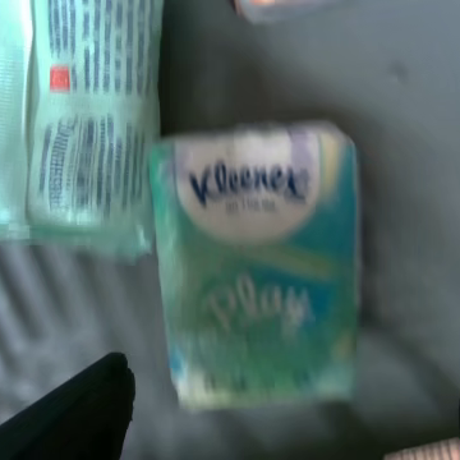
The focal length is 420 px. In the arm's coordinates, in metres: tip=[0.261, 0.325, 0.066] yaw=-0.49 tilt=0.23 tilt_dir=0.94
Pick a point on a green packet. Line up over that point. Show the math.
Green packet: pixel (23, 83)
Spot straight below the gripper: (269, 302)
Offset right in the image: about -0.065 m
Offset up in the image: about 0.067 m
Image right, in the arm's axes = (cos(yaw), sin(yaw)) = (cos(-0.49), sin(-0.49)) = (0.882, -0.471)
Image up, in the arm's axes = (-sin(yaw), cos(yaw)) = (0.471, 0.882)
Move = offset right * image right + offset up * image up = -0.065 * (0.882, -0.471) + 0.067 * (0.471, 0.882) = (-0.026, 0.090) m
Target = tip + move = (0.261, 0.325) + (-0.026, 0.090) = (0.235, 0.415) m
Distance to move = sqrt((-0.026)^2 + 0.090^2) = 0.094 m
Already lined up (within 0.02 m)? 0.094 >= 0.02, so no
